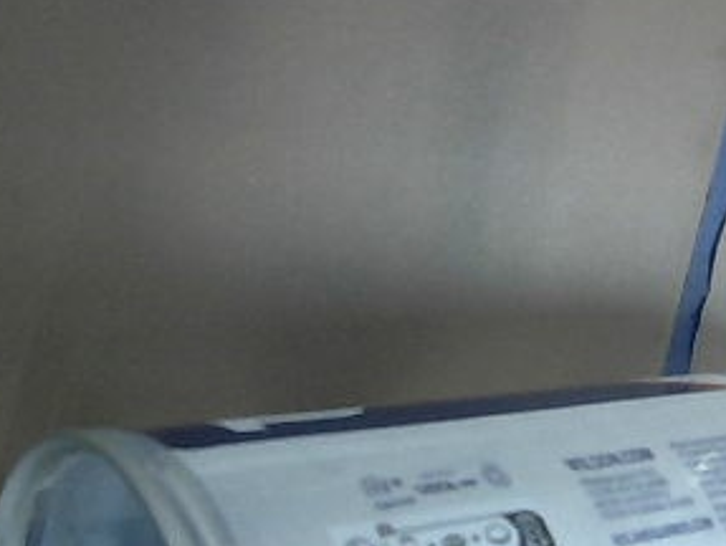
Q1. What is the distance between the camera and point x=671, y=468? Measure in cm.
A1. 19 cm

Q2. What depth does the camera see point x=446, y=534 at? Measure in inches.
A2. 6 in

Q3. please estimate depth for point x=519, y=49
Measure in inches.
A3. 9 in

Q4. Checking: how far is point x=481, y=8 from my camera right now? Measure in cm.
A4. 22 cm

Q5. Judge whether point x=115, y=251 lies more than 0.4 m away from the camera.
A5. No

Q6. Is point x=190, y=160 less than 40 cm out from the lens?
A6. Yes

